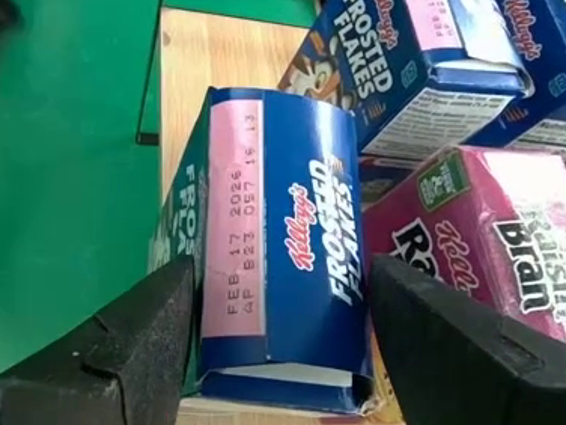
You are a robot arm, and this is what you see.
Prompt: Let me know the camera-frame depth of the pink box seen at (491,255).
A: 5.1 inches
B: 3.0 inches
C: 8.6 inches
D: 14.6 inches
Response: A

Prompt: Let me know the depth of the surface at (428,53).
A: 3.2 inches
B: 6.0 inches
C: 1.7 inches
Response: B

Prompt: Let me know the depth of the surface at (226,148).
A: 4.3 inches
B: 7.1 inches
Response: A

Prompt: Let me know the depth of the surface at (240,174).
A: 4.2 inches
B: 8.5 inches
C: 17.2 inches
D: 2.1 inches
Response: A

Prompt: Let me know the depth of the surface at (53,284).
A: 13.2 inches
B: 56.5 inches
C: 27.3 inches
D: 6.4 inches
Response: A

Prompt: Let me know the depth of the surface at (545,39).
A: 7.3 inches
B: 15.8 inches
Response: A

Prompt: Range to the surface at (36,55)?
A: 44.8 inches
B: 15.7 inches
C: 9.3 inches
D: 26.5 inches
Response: B

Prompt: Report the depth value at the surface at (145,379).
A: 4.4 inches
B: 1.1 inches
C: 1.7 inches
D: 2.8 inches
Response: D

